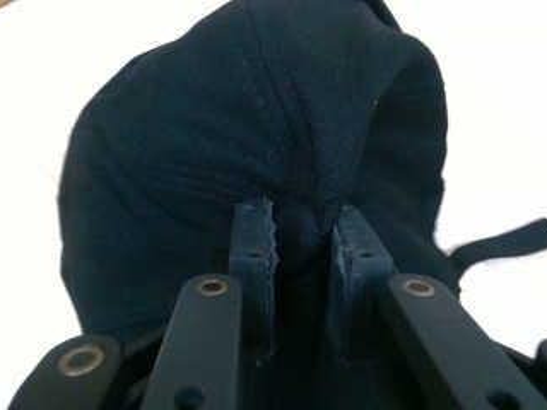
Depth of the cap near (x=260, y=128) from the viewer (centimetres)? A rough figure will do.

Somewhere near 10 cm.

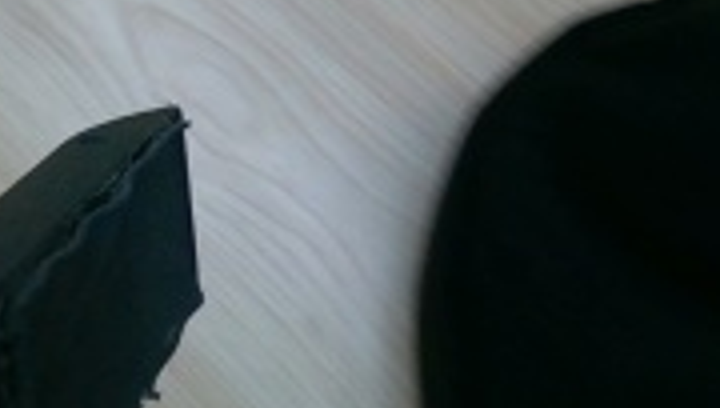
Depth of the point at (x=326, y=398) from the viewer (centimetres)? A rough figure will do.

Somewhere near 20 cm.

